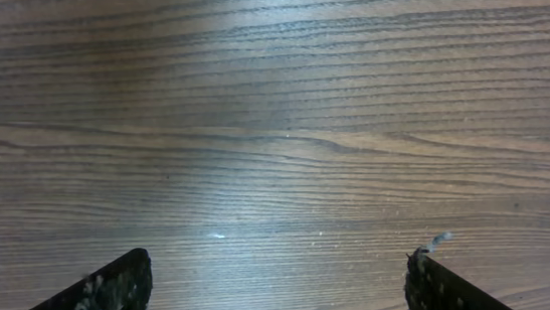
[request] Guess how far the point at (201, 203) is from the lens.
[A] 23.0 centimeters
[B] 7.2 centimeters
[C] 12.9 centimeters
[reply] A
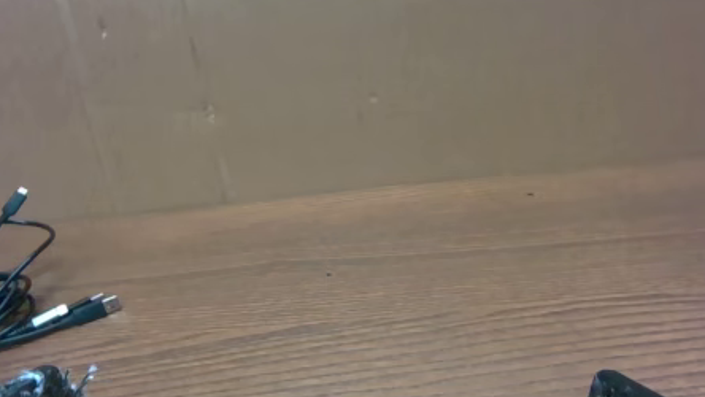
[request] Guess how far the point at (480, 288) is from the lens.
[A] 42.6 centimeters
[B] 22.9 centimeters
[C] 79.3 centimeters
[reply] A
